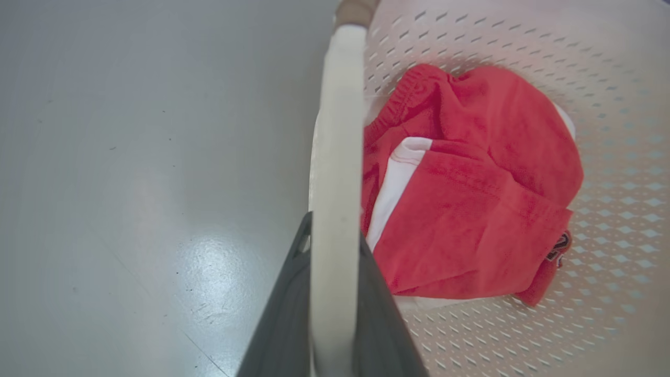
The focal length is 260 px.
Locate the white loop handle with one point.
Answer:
(337, 131)

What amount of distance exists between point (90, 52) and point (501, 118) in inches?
11.58

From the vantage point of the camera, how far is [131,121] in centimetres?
18.6

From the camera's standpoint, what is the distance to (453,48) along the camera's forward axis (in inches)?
5.89

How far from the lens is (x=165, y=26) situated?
187 mm

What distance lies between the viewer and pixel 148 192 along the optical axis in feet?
0.618

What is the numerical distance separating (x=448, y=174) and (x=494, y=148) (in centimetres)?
4.5

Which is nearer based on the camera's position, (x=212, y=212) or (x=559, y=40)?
(x=559, y=40)

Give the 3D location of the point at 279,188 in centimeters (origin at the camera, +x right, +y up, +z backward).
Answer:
(-4.2, -0.6, -20.4)

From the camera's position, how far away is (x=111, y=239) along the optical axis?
0.181 m

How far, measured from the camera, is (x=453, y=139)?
0.150m

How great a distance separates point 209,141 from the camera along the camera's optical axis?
0.652ft

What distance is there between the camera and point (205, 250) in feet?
0.640

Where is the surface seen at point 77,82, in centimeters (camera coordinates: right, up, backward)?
(-18.6, 7.3, -17.6)

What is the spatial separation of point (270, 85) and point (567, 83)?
218mm

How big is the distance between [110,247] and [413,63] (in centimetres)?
24.8
